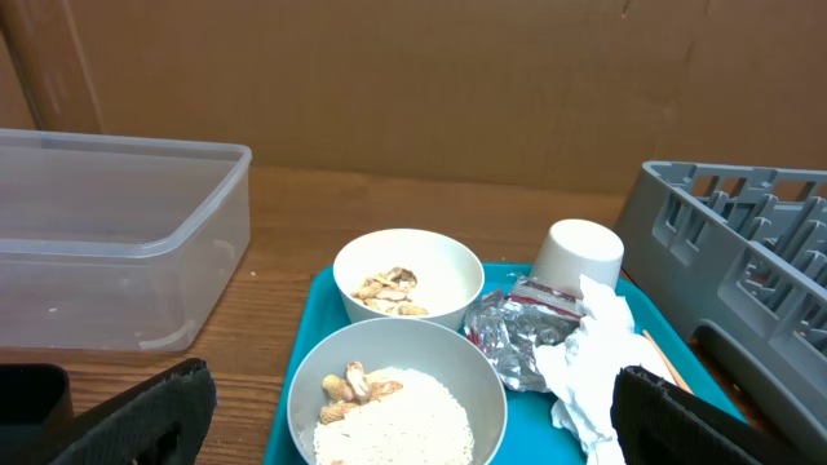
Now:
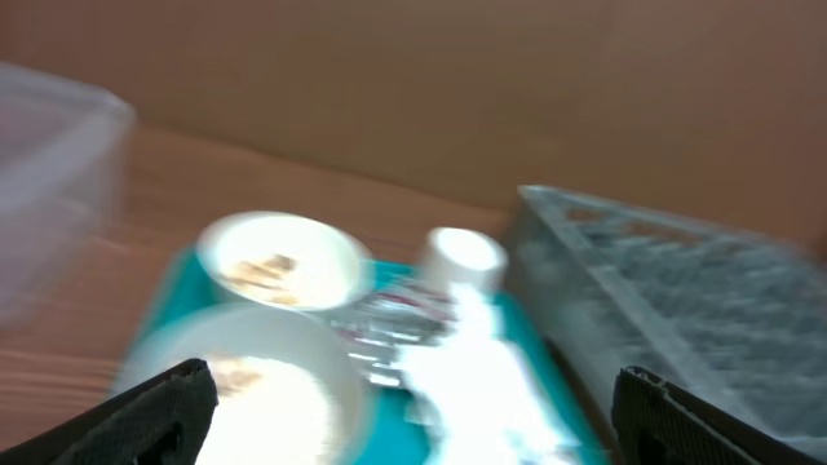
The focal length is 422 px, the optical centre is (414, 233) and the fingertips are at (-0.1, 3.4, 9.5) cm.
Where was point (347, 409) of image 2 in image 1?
[486, 415]
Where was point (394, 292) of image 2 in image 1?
[520, 293]
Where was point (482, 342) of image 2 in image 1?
[615, 338]
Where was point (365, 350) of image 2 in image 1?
[501, 355]
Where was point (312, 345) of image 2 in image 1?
[446, 352]
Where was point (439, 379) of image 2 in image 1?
[581, 380]
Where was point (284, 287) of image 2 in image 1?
[410, 298]
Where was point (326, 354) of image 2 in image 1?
[461, 361]
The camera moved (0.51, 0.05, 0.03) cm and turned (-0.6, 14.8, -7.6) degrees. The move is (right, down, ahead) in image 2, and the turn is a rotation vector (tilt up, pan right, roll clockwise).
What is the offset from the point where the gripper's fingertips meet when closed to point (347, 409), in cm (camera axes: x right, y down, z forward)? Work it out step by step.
Same point in image 1: (486, 415)
Lens distortion: small
With the camera's turn undone = (486, 415) rotated by (0.6, -14.8, 7.6) degrees = (352, 410)
Disparity in x = 352 − 347 = 5 px, too small to triangulate
Depth ≈ 25.0 cm
Right of the camera = (x − centre x) × depth / focal length = (347 − 414) × 25.0 / 422 = -4.0 cm
Down from the camera = (y − centre y) × depth / focal length = (409 − 233) × 25.0 / 422 = 10.4 cm
Offset = (right, down, depth) − fingertips = (-4.0, 10.4, 25.0) − (-0.1, 3.4, 9.5) = (-3.9, 7.0, 15.5) cm
Is that point where the fingertips would close? no
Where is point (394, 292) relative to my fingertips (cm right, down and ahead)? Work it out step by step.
Same point in image 1: (520, 293)
Lens distortion: small
With the camera's turn undone = (520, 293) rotated by (0.6, -14.8, 7.6) degrees = (401, 293)
Disparity in x = 401 − 394 = 7 px, too small to triangulate
Depth ≈ 28.4 cm
Right of the camera = (x − centre x) × depth / focal length = (394 − 414) × 28.4 / 422 = -1.3 cm
Down from the camera = (y − centre y) × depth / focal length = (292 − 233) × 28.4 / 422 = 4.0 cm
Offset = (right, down, depth) − fingertips = (-1.3, 4.0, 28.4) − (-0.1, 3.4, 9.5) = (-1.2, 0.6, 18.9) cm
Is that point where the fingertips would close? no
